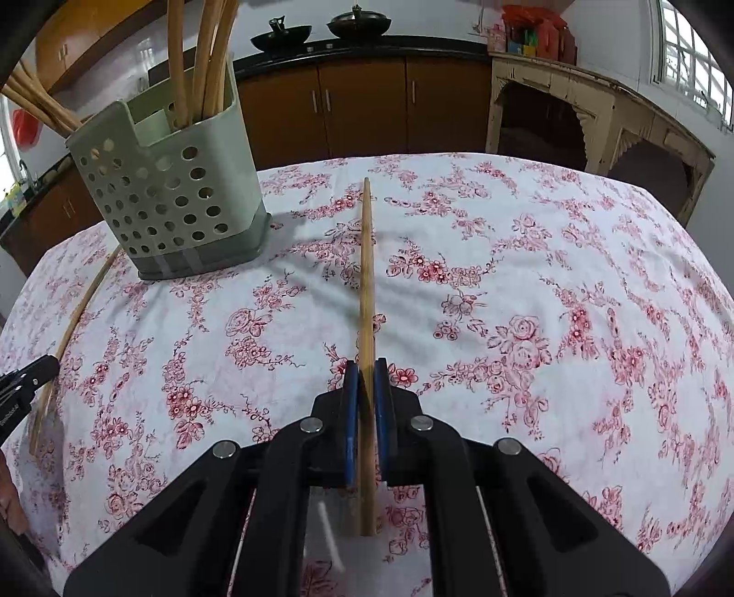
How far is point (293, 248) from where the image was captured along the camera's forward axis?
0.199 metres

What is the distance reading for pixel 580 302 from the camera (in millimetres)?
152

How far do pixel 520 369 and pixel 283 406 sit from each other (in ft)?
0.392

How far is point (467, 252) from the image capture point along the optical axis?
0.612 ft

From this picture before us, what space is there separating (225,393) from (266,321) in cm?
4.9

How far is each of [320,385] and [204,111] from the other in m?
0.161

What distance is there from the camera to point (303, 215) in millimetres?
227

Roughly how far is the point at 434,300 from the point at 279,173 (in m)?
0.235

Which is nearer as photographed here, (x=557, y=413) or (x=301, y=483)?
(x=301, y=483)

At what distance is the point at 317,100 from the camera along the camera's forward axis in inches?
40.65

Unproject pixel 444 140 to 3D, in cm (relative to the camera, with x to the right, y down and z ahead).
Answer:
(38.7, -78.7, 122.2)

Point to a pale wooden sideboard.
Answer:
[587,106]

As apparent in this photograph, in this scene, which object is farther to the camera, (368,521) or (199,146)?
(199,146)

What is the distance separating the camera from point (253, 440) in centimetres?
11.3

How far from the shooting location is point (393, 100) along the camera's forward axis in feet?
3.469

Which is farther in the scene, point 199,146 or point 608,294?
point 608,294

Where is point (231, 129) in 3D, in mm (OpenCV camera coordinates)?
(-85, -106, 140)

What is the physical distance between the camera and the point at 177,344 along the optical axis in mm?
148
